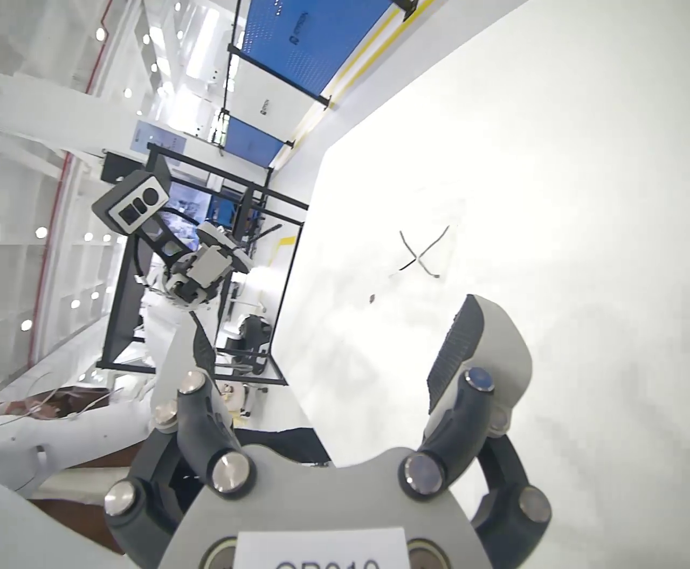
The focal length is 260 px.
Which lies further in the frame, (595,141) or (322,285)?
(322,285)

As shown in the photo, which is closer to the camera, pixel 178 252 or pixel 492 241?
pixel 492 241

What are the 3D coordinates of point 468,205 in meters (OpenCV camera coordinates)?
(0.141, -0.079, 0.267)

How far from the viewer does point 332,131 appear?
244.8 cm

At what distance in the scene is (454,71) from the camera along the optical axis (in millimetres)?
329

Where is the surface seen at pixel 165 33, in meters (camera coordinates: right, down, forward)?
(-2.264, -3.385, 3.280)

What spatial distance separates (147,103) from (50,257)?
8.452ft

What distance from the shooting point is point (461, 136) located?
29.6 centimetres

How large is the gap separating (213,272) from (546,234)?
11.49 inches

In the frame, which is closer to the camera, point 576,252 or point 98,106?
point 576,252

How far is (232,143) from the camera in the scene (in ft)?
12.736

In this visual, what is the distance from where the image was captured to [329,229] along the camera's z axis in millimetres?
579

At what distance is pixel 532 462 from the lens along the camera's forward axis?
0.166 meters

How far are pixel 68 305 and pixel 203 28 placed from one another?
4371 millimetres

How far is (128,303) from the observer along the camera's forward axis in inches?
40.03

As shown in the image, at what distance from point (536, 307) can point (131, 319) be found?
1351mm

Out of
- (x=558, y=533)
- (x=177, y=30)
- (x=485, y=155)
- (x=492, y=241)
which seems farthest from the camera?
(x=177, y=30)

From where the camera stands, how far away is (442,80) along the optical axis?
0.347 m

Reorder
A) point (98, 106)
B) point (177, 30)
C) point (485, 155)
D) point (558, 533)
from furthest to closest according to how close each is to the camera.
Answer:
point (177, 30) > point (98, 106) > point (485, 155) > point (558, 533)

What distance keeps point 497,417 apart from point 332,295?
0.421 meters

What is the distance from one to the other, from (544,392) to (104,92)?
453.3 cm

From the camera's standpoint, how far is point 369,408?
0.327 metres

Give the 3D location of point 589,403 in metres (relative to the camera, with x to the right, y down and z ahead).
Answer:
(0.158, 0.075, 0.147)
